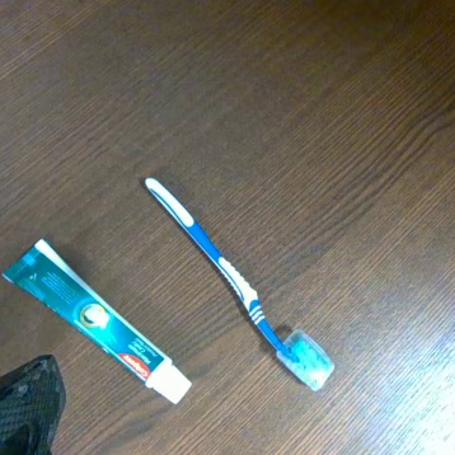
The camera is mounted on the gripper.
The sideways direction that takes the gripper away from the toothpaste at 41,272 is right.
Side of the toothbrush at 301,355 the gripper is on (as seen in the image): left
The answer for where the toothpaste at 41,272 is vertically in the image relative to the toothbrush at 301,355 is up.
